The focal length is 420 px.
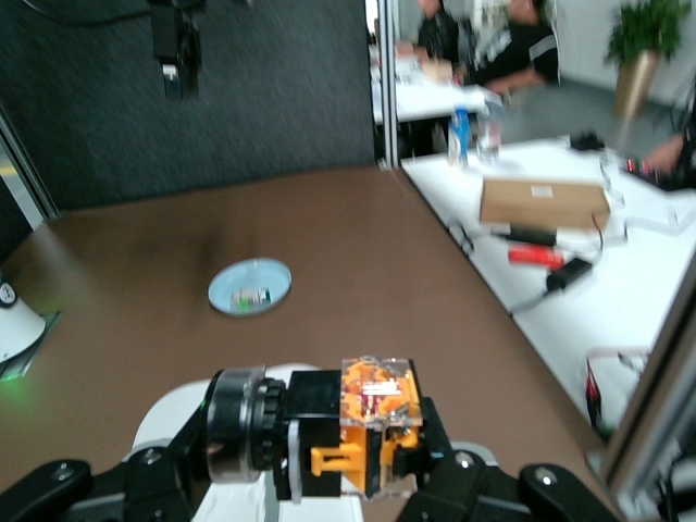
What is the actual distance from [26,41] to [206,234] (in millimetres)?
741

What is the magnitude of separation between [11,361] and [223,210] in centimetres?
66.2

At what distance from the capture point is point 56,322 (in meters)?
0.91

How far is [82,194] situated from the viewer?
1.41 metres

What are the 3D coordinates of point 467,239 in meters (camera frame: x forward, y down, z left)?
(1.044, -0.057, -0.289)

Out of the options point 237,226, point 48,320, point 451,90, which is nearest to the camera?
point 48,320

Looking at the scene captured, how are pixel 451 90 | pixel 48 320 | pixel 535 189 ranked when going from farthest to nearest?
pixel 451 90
pixel 535 189
pixel 48 320

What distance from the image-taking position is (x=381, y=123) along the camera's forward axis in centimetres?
143.8

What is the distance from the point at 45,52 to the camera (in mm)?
1200

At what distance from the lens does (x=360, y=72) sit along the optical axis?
1.38 meters

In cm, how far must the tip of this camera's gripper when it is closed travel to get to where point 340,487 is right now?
4.1

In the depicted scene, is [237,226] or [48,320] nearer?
[48,320]

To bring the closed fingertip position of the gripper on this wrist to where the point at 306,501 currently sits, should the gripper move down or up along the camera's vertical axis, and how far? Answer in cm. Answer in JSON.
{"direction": "down", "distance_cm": 25.2}

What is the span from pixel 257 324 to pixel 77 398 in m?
0.33

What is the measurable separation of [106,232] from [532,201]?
1.21 metres

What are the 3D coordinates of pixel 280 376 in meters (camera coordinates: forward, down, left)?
(0.728, 0.197, 0.122)

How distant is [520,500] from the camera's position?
0.335 ft

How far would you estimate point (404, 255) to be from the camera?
3.329 ft

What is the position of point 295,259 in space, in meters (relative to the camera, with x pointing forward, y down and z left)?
(1.038, -0.009, 0.136)

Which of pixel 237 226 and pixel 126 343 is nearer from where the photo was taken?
pixel 126 343

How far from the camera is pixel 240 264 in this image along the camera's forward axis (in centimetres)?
100.8

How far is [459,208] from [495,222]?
12.6 centimetres

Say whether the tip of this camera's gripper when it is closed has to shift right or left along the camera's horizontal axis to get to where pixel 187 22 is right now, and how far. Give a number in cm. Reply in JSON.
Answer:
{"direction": "left", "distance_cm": 20.7}

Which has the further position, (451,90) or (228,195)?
(451,90)

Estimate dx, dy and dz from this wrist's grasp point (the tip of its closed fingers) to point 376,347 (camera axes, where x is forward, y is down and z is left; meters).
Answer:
(0.607, 0.095, -0.059)

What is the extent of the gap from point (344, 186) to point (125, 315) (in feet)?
2.48

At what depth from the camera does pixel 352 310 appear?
33.91 inches
